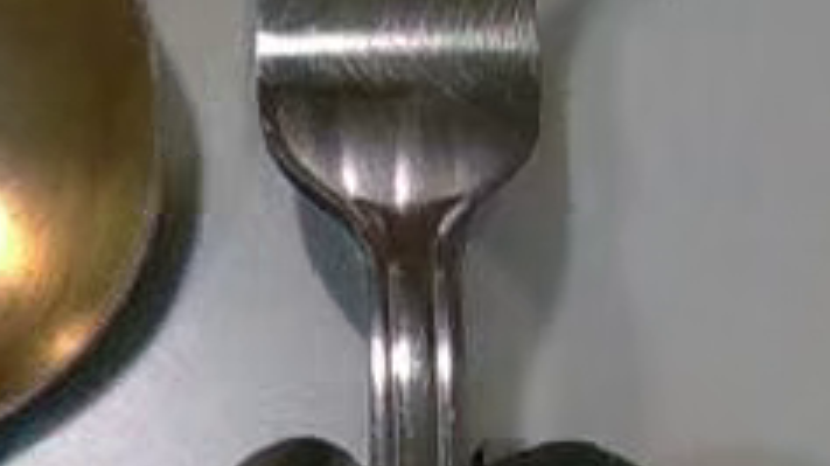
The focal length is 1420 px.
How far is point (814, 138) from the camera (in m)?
0.130
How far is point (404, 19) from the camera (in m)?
0.121
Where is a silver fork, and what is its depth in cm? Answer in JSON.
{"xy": [397, 75], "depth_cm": 11.9}
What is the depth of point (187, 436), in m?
0.119
